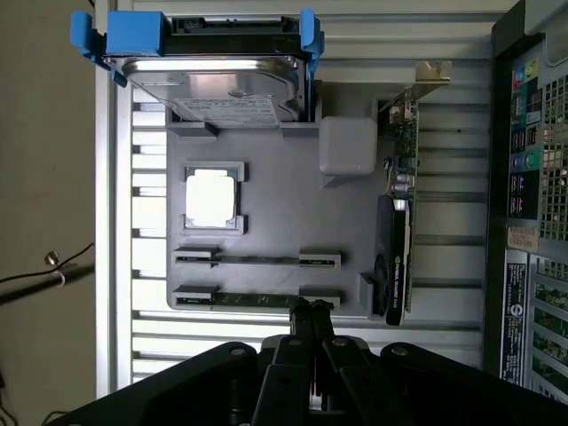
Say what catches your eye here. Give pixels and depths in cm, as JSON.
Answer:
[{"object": "upright graphics card", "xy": [395, 266], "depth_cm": 23.9}, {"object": "processor chip", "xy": [210, 198], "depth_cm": 30.5}, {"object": "hard drive", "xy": [222, 83], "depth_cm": 19.0}, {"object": "ram", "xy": [256, 299], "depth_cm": 30.8}, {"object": "grey holder", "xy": [285, 213], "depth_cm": 31.5}]

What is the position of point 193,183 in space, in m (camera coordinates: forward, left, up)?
(0.306, 0.079, 0.030)

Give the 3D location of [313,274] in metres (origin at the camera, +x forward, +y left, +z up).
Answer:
(0.314, -0.027, -0.052)

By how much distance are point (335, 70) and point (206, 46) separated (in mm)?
180

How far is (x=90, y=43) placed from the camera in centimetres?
16.4

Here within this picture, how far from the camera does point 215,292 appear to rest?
312mm

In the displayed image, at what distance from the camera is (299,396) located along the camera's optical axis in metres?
0.08

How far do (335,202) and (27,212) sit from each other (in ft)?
4.29

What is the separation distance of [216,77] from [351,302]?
221 mm

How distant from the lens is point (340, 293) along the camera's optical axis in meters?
0.31

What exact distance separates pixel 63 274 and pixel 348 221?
0.46m

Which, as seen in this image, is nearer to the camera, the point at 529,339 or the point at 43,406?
the point at 529,339

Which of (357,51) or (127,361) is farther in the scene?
(127,361)

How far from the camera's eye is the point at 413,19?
0.31 metres

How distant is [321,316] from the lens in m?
0.14

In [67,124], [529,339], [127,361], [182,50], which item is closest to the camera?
[182,50]

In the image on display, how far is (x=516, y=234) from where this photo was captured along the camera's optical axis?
280 mm

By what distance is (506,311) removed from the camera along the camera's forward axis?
0.30 metres
